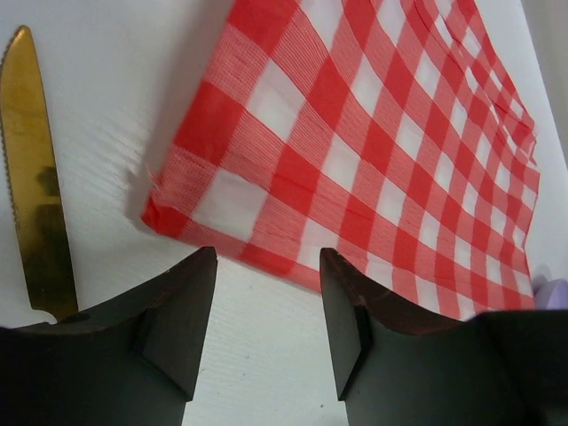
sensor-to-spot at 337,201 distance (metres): 0.231
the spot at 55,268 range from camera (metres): 0.134
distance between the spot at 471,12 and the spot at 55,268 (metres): 0.389
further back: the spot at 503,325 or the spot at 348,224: spot at 348,224
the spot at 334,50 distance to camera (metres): 0.218
